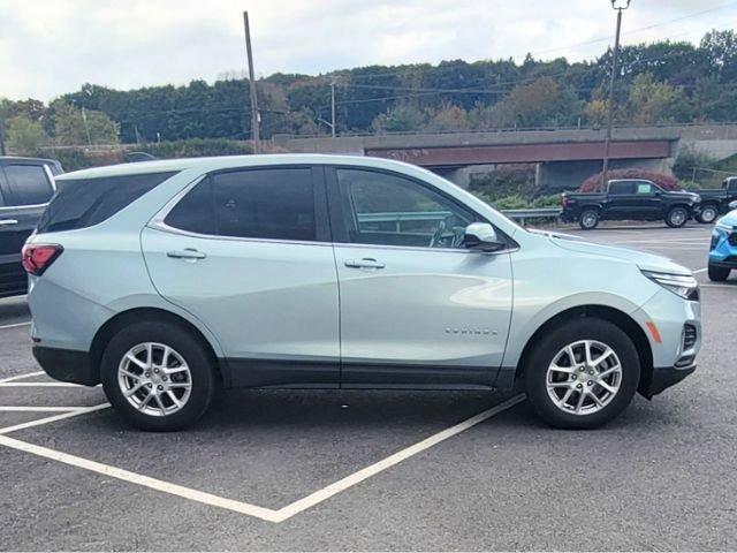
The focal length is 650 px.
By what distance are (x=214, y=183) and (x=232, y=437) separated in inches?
67.1

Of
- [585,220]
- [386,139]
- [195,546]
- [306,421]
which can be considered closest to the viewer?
[195,546]

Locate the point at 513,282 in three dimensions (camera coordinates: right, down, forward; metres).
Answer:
(0.93, 0.04, 4.21)

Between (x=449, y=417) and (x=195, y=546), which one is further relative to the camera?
(x=449, y=417)

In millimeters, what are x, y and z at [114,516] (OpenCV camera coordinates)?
(-1289, 1219, 3309)

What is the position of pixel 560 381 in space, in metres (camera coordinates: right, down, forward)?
(1.27, 0.70, 4.30)

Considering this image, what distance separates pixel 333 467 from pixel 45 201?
6417mm

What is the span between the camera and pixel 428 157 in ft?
202

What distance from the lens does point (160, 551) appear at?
299cm

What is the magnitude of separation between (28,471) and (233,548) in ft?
5.34

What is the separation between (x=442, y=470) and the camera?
3.78m

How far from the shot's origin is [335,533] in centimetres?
312

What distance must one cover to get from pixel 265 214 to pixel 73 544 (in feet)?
7.27

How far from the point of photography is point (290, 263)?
4203 mm

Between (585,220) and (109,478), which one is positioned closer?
(109,478)

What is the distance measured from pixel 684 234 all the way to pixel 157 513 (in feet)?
69.9

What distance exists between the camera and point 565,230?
24750 millimetres

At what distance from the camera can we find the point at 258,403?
199 inches

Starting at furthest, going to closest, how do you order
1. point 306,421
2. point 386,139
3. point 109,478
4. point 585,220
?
point 386,139 > point 585,220 > point 306,421 > point 109,478

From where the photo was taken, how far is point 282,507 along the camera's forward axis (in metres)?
3.38

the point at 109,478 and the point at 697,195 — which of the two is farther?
the point at 697,195

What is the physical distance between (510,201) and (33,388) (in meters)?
36.7

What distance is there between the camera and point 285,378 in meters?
4.31
